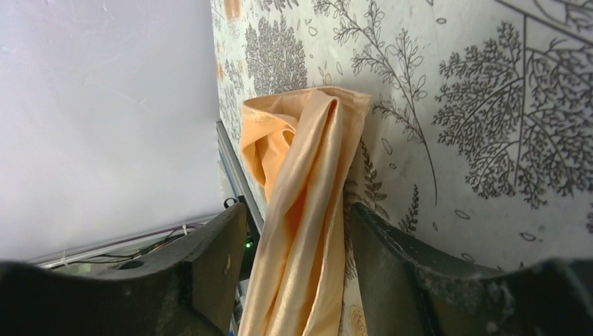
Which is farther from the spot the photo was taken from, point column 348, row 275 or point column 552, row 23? point column 348, row 275
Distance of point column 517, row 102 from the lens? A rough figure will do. approx. 0.08 metres
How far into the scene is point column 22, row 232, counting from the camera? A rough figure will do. approx. 0.61 metres
